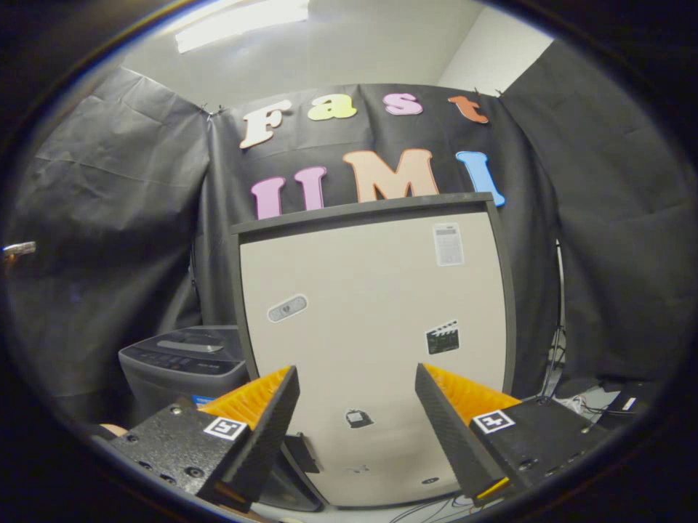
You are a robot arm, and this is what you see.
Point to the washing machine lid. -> [371, 341]
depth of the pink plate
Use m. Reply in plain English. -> I can't tell, because I don't see any pink plate.
